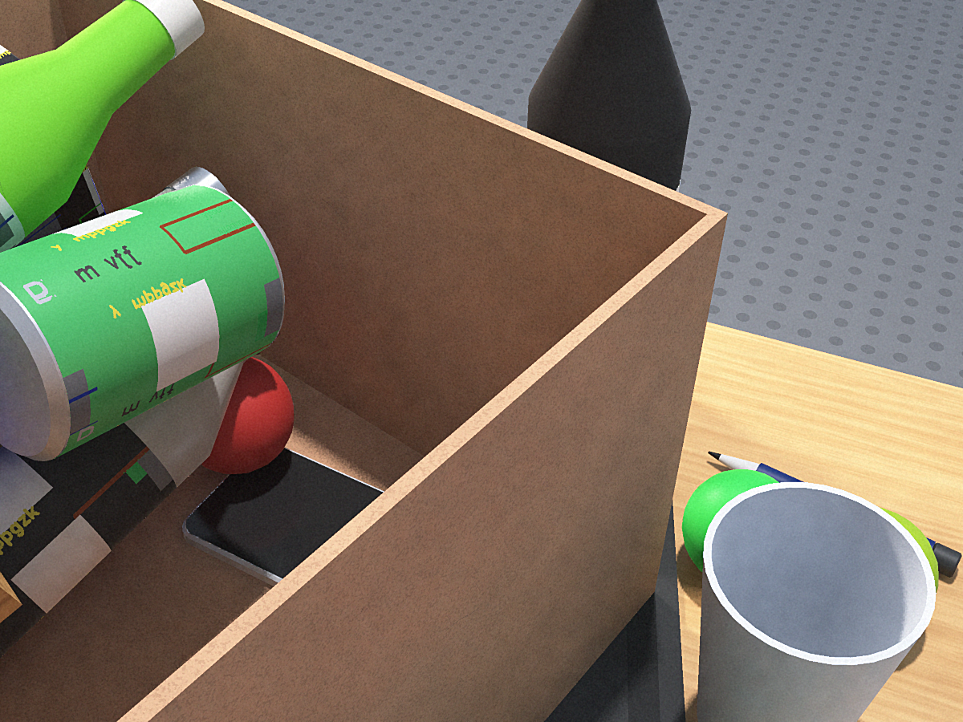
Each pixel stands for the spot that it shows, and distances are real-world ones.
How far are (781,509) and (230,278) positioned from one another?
239 millimetres

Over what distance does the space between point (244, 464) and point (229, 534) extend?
0.114ft

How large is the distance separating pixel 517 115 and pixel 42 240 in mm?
1884

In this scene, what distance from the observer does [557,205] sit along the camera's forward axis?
451 millimetres

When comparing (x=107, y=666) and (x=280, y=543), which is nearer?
(x=107, y=666)

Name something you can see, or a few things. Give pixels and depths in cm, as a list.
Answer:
- can [129,315]: 40.2 cm

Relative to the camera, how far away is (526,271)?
1.586 ft

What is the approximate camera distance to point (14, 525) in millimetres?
464

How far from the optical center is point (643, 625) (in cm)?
53.9

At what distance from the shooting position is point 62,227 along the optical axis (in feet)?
1.802

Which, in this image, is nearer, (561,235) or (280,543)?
(561,235)

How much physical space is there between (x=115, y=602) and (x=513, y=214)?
10.37 inches

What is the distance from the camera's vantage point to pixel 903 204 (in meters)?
2.024

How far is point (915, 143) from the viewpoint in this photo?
2179mm

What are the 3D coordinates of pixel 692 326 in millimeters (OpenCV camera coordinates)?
(79, -13, 429)

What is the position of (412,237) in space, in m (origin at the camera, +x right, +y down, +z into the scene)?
(-0.032, -0.056, 0.521)

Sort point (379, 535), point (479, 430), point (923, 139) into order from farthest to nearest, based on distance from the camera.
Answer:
point (923, 139)
point (479, 430)
point (379, 535)

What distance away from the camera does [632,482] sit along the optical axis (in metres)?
0.454
